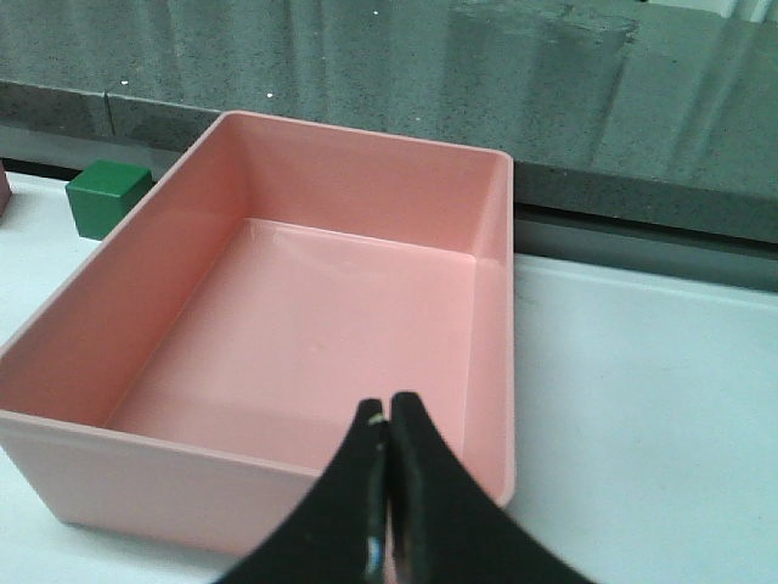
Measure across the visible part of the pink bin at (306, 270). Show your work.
Real size ≈ 25.1 cm
Opposite edges: (18, 332), (512, 332)
Size in the image = 512 − 18 = 494 px
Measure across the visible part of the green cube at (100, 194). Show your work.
Real size ≈ 6.5 cm
Opposite edges: (75, 220), (130, 165)
Size in the image = √((130 − 75)² + (220 − 165)²) = 78 px
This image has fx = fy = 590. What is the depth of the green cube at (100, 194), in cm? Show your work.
Distance = focal length × real size / size in the image = 590 × 6.5 / 78 = 49.2 cm
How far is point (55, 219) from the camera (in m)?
0.530
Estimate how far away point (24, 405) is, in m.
0.299
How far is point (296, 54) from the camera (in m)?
0.641
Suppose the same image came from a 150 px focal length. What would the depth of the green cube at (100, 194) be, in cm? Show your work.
Distance = focal length × real size / size in the image = 150 × 6.5 / 78 = 12.5 cm
